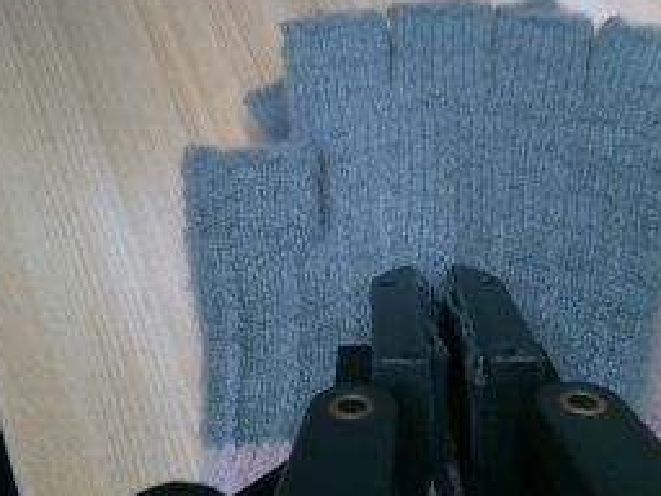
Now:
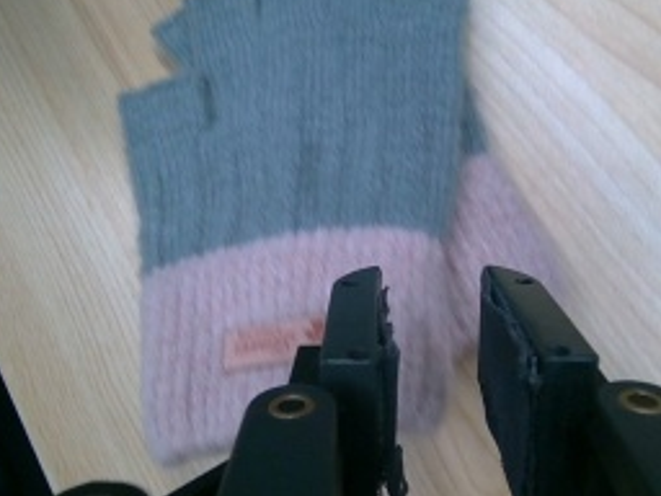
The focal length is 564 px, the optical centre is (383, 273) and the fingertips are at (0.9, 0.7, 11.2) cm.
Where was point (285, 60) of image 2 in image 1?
[427, 155]
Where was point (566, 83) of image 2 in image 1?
out of view
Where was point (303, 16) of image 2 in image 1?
[456, 89]
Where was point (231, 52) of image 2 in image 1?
[347, 123]
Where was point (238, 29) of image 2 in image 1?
[360, 89]
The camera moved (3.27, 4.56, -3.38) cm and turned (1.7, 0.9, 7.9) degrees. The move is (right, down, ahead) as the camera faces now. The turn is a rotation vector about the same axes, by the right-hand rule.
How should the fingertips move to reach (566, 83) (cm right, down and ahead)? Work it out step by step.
Match in image 1: out of view, so can't triangulate
Depth ≈ 17.8 cm
Right of the camera = (x − centre x) × depth ÷ focal length = (566 − 383) × 17.8 ÷ 564 = 5.8 cm
Down from the camera = (y − centre y) × depth ÷ focal length = (83 − 273) × 17.8 ÷ 564 = -6.0 cm
From the fingertips = (right, down, depth) − fingertips = (5.8, -6.0, 17.8) − (0.9, 0.7, 11.2) = (4.9, -6.7, 6.6) cm
Is that point where the fingertips would close? no
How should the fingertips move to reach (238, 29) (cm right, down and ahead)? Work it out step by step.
Match in image 1: (360, 89)
Lens distortion: small
With the camera's turn undone = (360, 89) rotated by (-1.7, -0.9, -7.9) degrees = (328, 113)
Shift in x = 328 − 238 = 90 px
Pixels from centre = 328 − 383 = -55 px
Depth = (focal length × move right − pixels from centre × move ahead) ÷ shift = (564 × 3.27 − (-55) × (-3.38)) ÷ 90 = (1844.28 − 185.9) ÷ 90 = 1658.38 ÷ 90 = 18.4 cm
Right of the camera = (x − centre x) × depth ÷ focal length = (238 − 383) × 18.4 ÷ 564 = -4.7 cm
Down from the camera = (y − centre y) × depth ÷ focal length = (29 − 273) × 18.4 ÷ 564 = -8.0 cm
From the fingertips = (right, down, depth) − fingertips = (-4.7, -8.0, 18.4) − (0.9, 0.7, 11.2) = (-5.6, -8.7, 7.2) cm
Is that point where the fingertips would close? no
